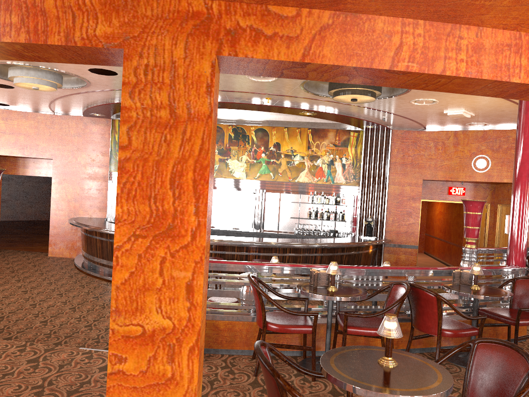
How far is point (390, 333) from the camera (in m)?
2.279
